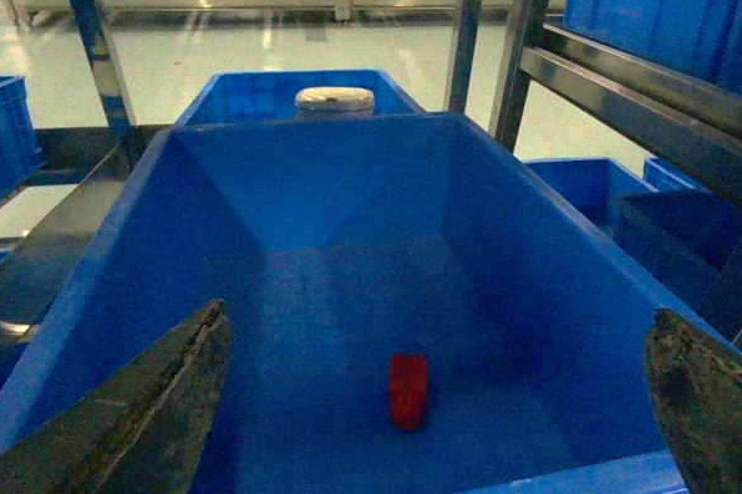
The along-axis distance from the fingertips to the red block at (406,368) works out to 214 mm.
